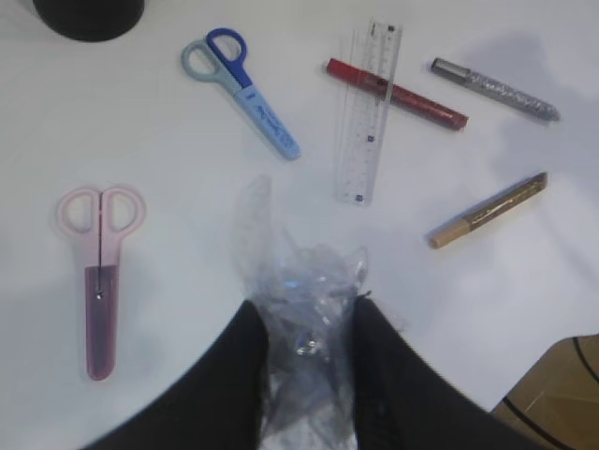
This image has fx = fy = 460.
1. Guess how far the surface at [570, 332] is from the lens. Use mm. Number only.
372
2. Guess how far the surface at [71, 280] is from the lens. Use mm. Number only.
297
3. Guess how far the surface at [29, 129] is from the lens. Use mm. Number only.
318
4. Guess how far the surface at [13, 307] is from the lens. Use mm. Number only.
285
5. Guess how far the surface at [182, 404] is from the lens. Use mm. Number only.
73
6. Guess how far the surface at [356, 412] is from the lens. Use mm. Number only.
106
